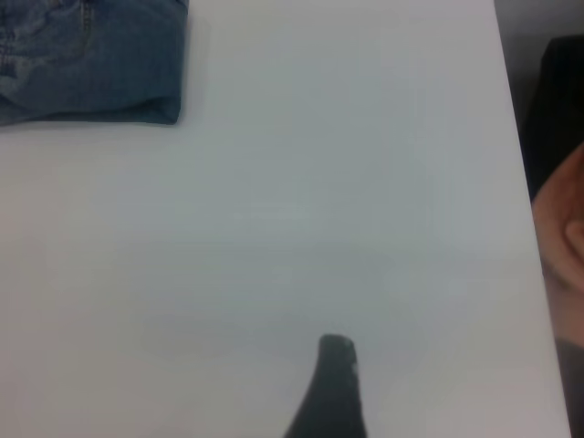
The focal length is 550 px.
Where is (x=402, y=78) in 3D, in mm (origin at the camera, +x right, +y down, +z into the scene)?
(120, -151, 579)

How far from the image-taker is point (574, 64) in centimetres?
71.8

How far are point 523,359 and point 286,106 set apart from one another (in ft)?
1.034

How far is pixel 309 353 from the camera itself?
424mm

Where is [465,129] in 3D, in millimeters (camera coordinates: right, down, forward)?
(174, -92, 542)

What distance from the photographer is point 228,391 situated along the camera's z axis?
1.341 feet

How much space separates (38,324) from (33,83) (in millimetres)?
226

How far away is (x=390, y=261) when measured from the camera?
46.6cm

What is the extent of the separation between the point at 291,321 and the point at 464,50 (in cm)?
36.2

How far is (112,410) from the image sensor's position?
40.0cm

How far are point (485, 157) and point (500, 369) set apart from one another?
0.662ft

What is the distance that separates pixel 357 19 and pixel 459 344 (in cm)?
38.4

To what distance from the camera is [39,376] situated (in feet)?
1.350

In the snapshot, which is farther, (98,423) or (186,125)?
(186,125)

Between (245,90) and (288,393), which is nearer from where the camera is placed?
(288,393)

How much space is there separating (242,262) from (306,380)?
111 millimetres

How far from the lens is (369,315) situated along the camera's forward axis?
0.441 metres

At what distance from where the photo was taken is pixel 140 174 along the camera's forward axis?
51.3 cm

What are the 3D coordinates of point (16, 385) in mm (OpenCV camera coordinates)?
(-196, 118, 407)

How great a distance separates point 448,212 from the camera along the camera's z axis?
49.1 cm
